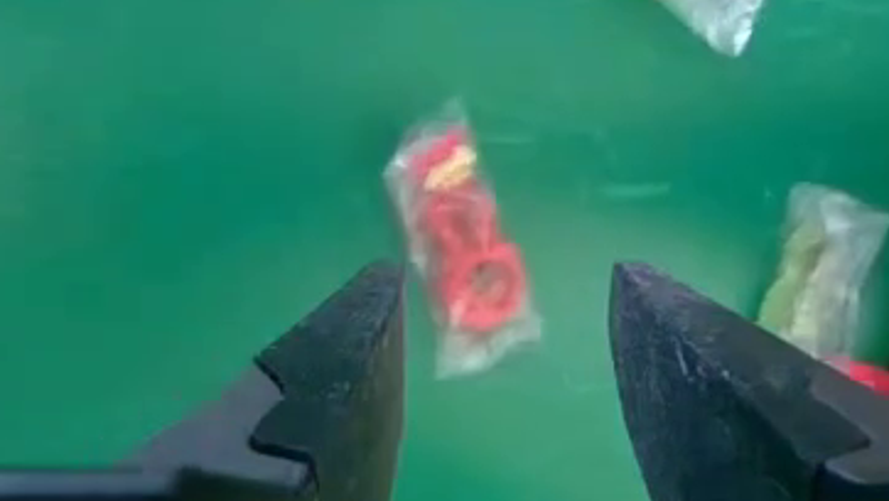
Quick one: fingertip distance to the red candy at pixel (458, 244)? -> The red candy at pixel (458, 244) is 4.7 in away.
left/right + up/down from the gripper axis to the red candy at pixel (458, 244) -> The in-plane displacement from the gripper axis to the red candy at pixel (458, 244) amounts to 0.4 in left and 1.7 in down.
